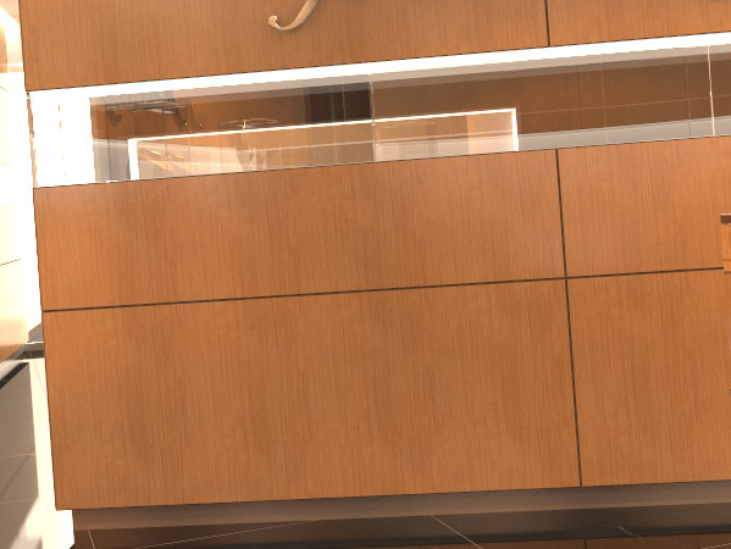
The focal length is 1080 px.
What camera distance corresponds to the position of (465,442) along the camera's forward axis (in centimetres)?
443

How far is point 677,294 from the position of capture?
436 cm

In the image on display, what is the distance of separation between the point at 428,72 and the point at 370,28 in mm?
295

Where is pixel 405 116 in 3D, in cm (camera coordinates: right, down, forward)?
(16, -64, 434)

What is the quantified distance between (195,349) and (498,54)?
1.71 metres

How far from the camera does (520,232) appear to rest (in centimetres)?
436

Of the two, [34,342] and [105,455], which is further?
[34,342]

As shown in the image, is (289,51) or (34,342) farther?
(34,342)

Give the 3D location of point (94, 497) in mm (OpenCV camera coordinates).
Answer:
(-1124, 922, 4489)

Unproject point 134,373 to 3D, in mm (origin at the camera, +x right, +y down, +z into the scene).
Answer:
(-952, 410, 4447)

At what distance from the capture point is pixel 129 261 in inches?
174

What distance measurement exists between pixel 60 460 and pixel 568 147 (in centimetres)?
244

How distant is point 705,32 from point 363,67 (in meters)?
1.34

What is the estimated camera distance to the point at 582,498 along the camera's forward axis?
14.7 ft

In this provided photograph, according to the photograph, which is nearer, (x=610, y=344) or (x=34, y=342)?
(x=610, y=344)

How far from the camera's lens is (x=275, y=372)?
4.43 meters

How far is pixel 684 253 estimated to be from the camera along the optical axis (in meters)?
4.34

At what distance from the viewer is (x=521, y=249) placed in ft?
14.3

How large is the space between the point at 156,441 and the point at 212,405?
11.0 inches

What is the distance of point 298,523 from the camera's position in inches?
177

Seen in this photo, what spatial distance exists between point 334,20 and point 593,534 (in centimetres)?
221
